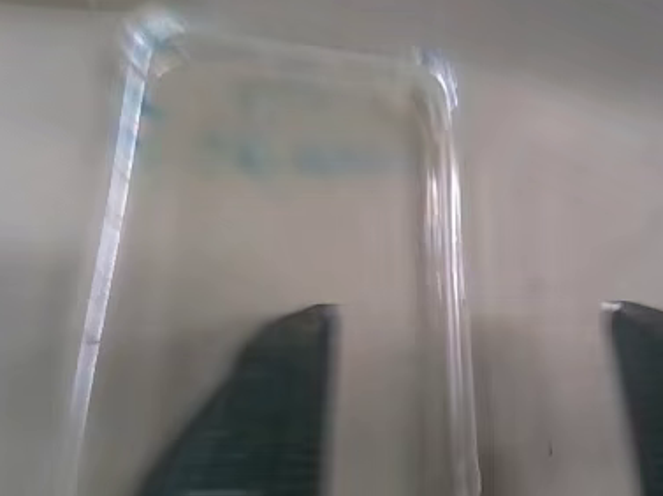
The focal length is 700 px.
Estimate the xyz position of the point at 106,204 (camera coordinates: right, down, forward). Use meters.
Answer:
(-0.035, -0.007, 0.115)

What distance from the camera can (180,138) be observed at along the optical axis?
122 millimetres

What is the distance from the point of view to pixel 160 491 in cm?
6.6

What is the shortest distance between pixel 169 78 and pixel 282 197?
29mm

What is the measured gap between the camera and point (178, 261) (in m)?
0.11

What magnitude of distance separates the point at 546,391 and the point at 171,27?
91mm

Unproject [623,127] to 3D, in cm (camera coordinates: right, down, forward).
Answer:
(5.6, -2.4, 13.1)

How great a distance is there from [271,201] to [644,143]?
7.2cm

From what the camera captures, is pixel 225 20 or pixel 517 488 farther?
pixel 225 20

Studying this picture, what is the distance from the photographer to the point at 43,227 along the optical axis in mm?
111

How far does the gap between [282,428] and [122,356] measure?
42 millimetres

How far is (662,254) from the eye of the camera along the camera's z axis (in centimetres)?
12.0

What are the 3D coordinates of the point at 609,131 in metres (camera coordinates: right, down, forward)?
(0.053, -0.023, 0.130)

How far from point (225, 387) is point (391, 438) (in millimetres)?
33

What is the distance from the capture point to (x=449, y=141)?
12.8 centimetres

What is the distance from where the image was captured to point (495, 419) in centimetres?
10.6

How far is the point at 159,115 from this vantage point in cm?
12.3

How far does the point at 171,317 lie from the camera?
0.11 metres

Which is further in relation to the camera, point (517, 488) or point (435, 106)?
point (435, 106)

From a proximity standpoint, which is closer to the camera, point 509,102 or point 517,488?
point 517,488
